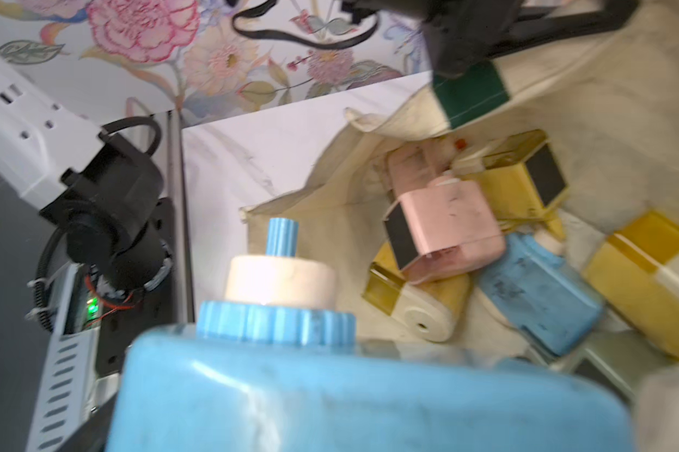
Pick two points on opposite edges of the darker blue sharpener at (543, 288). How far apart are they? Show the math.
Real size ≈ 6.4 cm
Edges: (510, 323), (566, 265)
Size in pixels = √((566 − 510)² + (323 − 265)²) = 81 px
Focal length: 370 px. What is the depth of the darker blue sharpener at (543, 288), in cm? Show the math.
Depth = focal length × real size ÷ size in pixels = 370 × 6.4 ÷ 81 = 29.2 cm
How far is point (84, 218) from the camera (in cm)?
30.3
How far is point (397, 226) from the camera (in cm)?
30.8
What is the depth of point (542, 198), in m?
0.300
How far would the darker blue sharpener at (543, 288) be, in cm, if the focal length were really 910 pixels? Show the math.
Depth = focal length × real size ÷ size in pixels = 910 × 6.4 ÷ 81 = 71.9 cm
